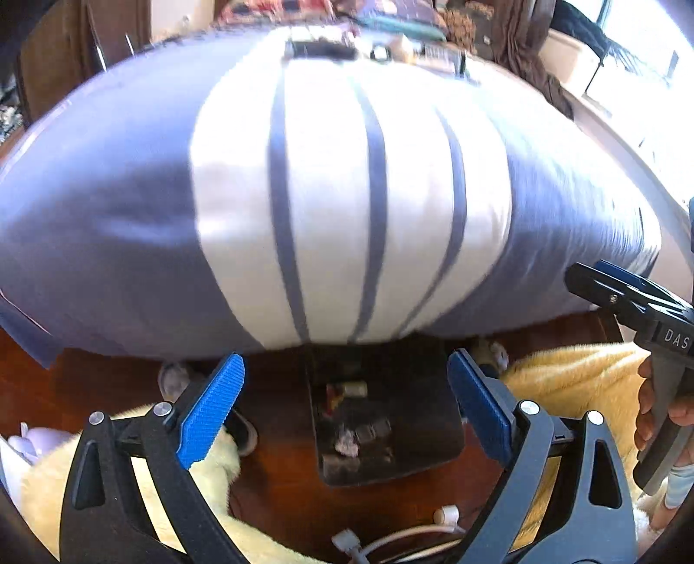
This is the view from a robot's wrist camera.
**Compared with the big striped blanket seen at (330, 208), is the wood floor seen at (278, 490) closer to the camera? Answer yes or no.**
no

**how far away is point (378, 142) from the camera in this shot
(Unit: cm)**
Close to 13.2 centimetres.

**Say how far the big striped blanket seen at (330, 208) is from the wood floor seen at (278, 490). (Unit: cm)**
The distance is about 52.7 centimetres.

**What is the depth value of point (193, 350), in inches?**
Approximately 9.7 inches.

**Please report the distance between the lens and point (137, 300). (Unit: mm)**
The depth is 146 millimetres.

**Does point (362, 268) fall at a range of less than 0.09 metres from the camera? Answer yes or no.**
no

